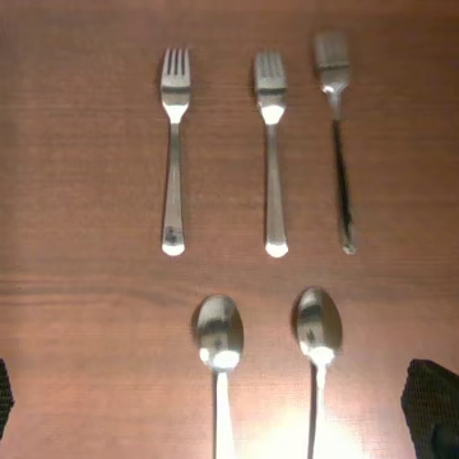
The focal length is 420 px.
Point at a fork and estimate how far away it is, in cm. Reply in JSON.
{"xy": [176, 56], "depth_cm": 39.0}
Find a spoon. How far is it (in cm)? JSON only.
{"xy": [219, 327], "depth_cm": 37.5}
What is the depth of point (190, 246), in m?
0.382
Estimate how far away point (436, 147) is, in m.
0.399
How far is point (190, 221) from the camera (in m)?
0.383
